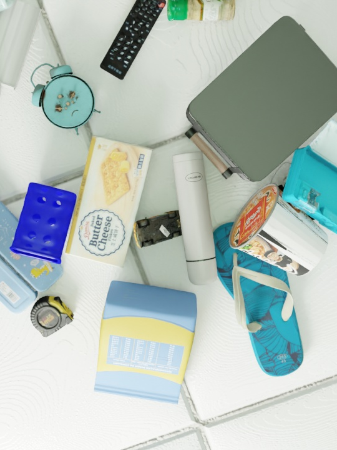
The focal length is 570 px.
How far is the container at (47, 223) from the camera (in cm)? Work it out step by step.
Edge pixels: (52, 186), (35, 258)
Real size across the line of sight ≈ 12.2 cm
Apparent size = √((52 − 35)² + (258 − 186)²) = 74 px
Depth = focal length × real size ÷ apparent size = 570 × 12.2 ÷ 74 = 94.0 cm
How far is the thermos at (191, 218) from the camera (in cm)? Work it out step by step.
Edge pixels: (186, 152), (204, 284)
Real size across the line of sight ≈ 22.6 cm
Apparent size = √((204 − 186)² + (284 − 152)²) = 133 px
Depth = focal length × real size ÷ apparent size = 570 × 22.6 ÷ 133 = 96.9 cm
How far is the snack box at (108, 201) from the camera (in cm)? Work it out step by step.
Edge pixels: (122, 142), (93, 260)
Real size across the line of sight ≈ 20.7 cm
Apparent size = √((122 − 93)² + (260 − 142)²) = 122 px
Depth = focal length × real size ÷ apparent size = 570 × 20.7 ÷ 122 = 96.7 cm
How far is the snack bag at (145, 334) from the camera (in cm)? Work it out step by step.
Edge pixels: (154, 286), (136, 397)
Real size across the line of sight ≈ 19.4 cm
Apparent size = √((154 − 136)² + (397 − 286)²) = 112 px
Depth = focal length × real size ÷ apparent size = 570 × 19.4 ÷ 112 = 98.7 cm
